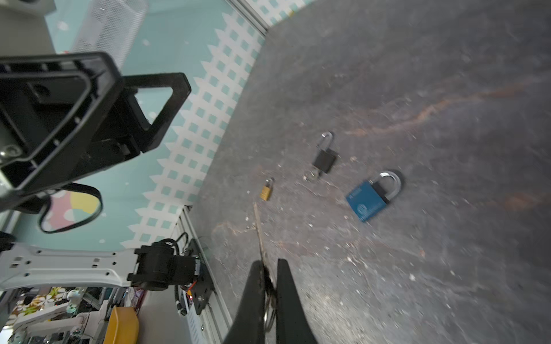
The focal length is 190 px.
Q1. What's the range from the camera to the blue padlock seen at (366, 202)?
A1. Around 23.2 centimeters

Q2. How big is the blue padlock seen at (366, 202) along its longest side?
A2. Around 6.4 centimeters

